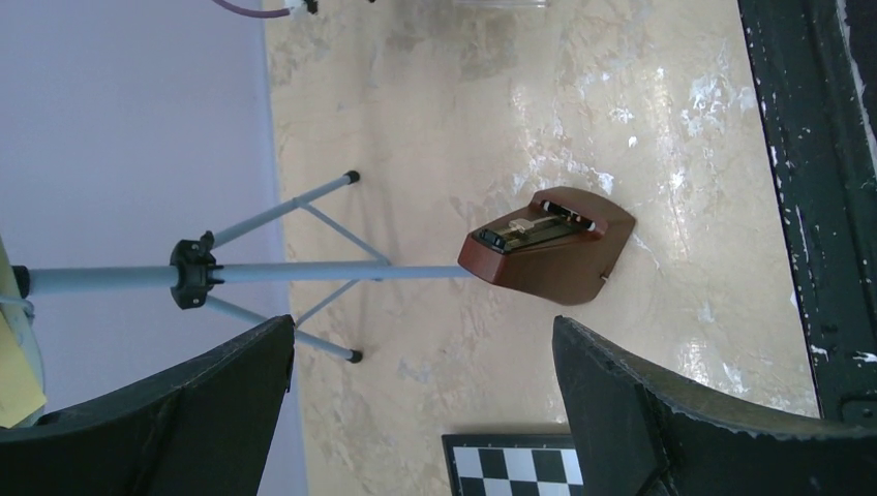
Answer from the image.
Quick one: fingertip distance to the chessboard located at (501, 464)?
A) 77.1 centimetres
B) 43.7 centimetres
B
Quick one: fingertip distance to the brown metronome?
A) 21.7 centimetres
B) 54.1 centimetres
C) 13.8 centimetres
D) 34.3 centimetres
A
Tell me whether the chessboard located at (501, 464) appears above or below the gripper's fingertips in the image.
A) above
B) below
B
